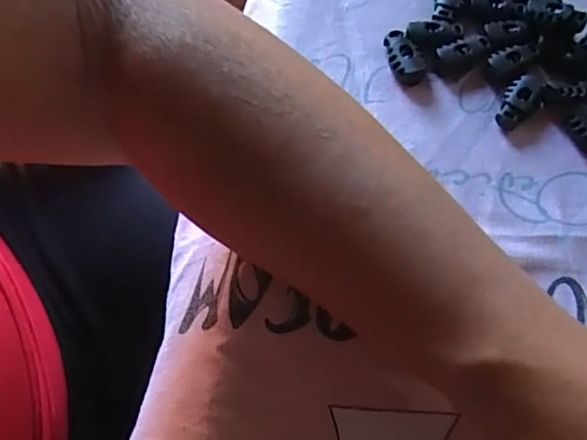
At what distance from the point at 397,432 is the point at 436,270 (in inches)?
3.16

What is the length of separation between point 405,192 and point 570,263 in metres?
0.111

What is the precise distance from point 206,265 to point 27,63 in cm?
11.2

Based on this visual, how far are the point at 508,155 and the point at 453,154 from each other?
0.086 ft

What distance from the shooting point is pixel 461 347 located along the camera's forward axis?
148mm

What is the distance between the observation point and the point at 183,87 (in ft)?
0.519

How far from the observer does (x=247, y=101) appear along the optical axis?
0.521ft

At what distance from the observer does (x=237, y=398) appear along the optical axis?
0.199 m

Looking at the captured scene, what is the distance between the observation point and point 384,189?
158 millimetres

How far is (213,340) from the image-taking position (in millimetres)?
213

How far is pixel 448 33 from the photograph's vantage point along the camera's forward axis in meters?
0.273

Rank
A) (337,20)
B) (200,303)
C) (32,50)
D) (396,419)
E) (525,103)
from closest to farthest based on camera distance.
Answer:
(32,50)
(396,419)
(200,303)
(525,103)
(337,20)

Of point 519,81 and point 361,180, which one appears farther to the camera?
point 519,81

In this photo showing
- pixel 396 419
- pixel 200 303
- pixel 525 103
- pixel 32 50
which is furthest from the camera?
pixel 525 103

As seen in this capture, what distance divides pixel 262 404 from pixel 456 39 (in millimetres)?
200

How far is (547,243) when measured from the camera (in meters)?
0.230

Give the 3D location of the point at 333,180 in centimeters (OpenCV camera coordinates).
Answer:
(1.2, -1.1, 15.6)

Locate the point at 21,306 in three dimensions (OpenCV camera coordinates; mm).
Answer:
(-128, 41, 253)

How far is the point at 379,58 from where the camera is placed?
0.273 meters

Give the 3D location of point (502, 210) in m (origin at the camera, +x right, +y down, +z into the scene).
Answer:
(0.094, -0.004, 0.237)

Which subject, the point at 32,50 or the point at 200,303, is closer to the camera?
the point at 32,50

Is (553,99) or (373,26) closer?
(553,99)

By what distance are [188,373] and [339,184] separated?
10.9 centimetres
